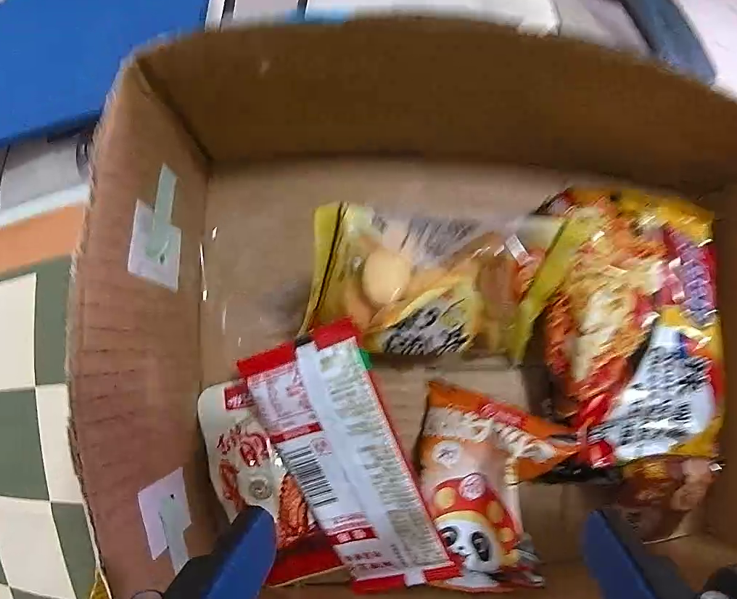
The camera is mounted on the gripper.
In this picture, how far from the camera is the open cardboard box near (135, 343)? It's 15.7 centimetres away.
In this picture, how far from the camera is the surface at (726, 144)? It's 17.4 centimetres away.
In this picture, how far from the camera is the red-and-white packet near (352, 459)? It's 19.2 centimetres away.
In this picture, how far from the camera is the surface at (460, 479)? It's 19.4 centimetres away.
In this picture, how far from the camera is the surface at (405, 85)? It's 18.0 centimetres away.
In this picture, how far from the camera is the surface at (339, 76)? It's 17.5 centimetres away.
